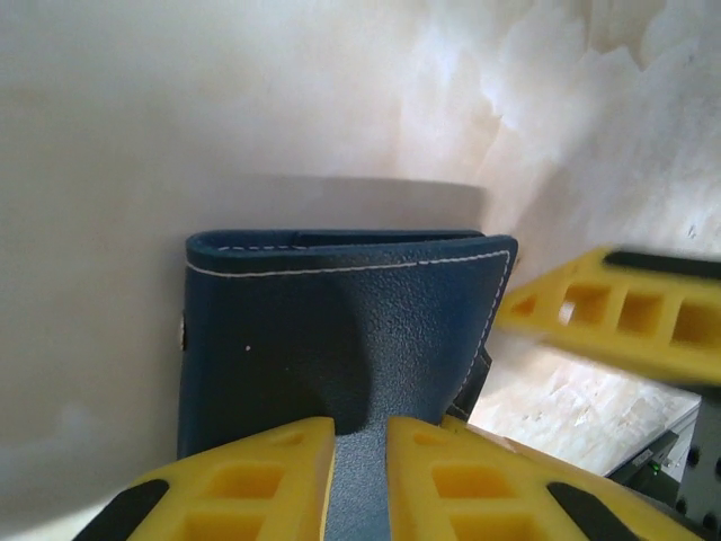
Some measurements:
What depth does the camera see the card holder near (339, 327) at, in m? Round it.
0.08 metres
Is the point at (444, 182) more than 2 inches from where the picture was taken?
Yep
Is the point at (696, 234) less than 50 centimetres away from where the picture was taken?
Yep
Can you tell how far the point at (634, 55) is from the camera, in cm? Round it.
12 centimetres
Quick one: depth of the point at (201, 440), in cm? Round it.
8 centimetres
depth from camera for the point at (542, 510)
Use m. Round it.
0.06 metres
